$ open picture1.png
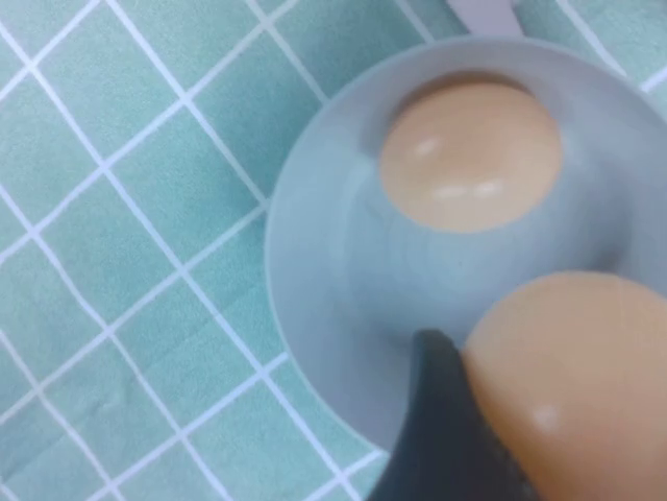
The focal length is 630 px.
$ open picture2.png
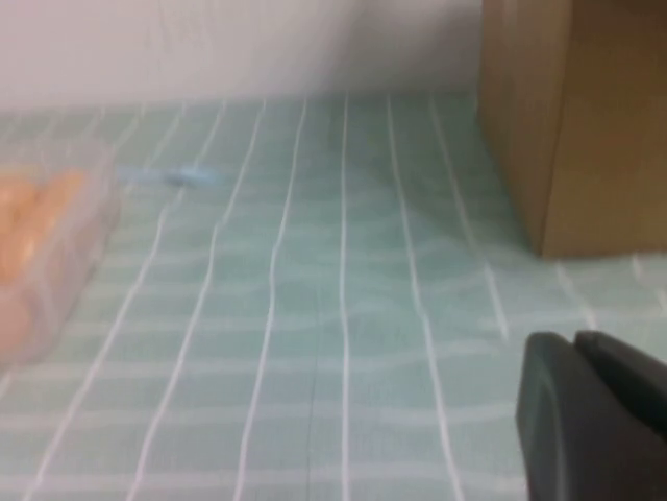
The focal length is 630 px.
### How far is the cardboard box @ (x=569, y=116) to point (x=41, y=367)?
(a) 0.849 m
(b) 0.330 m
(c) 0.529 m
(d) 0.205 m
(b) 0.330 m

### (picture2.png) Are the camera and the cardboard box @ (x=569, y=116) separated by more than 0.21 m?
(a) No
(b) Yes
(b) Yes

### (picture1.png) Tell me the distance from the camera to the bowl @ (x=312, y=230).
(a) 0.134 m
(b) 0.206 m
(b) 0.206 m

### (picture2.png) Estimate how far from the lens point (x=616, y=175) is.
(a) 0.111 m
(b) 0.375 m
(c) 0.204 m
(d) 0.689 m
(b) 0.375 m

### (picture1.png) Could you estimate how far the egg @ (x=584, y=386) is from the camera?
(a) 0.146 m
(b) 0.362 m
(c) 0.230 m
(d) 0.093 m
(d) 0.093 m

